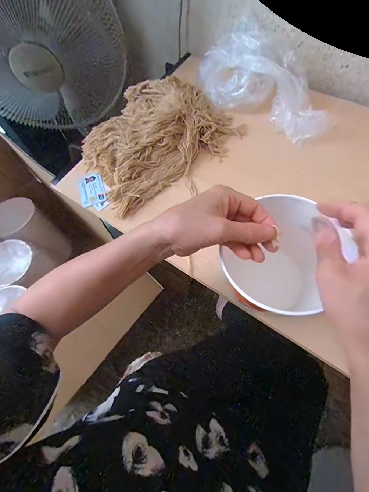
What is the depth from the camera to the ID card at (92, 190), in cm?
51.5
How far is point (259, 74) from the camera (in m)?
0.475
